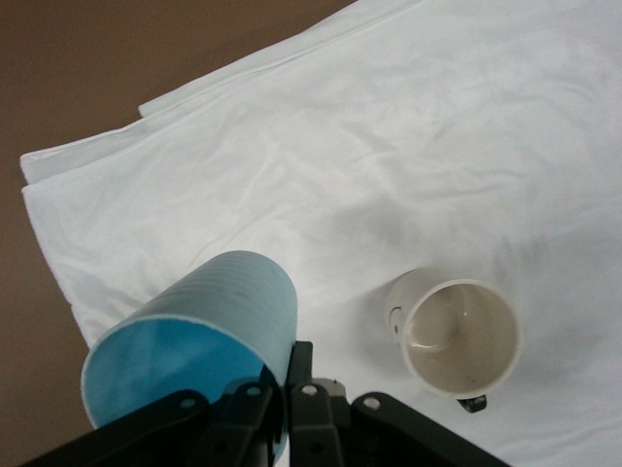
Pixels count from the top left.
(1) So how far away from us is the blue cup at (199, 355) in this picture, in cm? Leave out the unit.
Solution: 19.7
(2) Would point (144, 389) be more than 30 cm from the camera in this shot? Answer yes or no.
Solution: no
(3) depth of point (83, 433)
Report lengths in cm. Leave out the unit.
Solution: 38.4
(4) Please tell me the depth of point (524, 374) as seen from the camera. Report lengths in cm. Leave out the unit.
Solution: 37.6
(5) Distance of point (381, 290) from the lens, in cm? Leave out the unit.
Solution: 36.8
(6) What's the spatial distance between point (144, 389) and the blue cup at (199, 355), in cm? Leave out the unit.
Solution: 3.5
